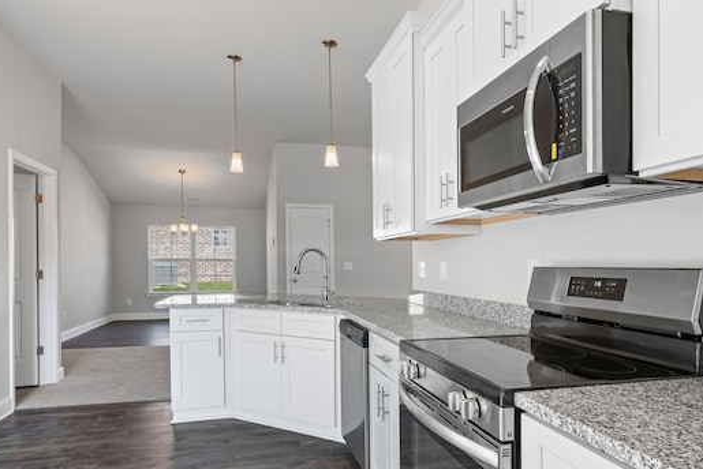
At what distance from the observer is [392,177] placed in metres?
2.93

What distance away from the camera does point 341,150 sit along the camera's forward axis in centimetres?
719

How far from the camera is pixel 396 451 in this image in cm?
203

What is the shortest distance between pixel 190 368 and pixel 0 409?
1493 millimetres

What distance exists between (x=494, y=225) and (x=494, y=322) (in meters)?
0.48

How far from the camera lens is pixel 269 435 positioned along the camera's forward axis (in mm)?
3230

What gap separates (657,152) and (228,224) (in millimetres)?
10211

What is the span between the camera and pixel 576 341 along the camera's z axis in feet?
5.31

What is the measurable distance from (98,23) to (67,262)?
4891 mm

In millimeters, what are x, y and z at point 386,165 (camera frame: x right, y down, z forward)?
(223, -426, 3031)

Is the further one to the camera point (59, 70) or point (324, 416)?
point (59, 70)

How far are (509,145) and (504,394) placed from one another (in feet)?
2.79

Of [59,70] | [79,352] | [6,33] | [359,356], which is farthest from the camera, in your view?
[79,352]

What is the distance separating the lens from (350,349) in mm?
2690

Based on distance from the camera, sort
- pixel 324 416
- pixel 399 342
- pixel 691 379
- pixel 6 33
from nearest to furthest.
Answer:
pixel 691 379, pixel 399 342, pixel 324 416, pixel 6 33

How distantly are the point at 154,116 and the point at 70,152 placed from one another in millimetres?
2509

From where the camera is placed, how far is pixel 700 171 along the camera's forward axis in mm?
1107

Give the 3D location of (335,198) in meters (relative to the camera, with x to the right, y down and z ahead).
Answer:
(-0.23, -0.52, 7.16)

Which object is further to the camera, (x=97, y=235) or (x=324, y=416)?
(x=97, y=235)

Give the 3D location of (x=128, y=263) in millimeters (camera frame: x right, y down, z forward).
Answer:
(-4579, 614, 10293)

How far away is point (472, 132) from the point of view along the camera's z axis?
186cm

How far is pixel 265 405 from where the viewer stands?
3.40m

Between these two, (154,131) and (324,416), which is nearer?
(324,416)
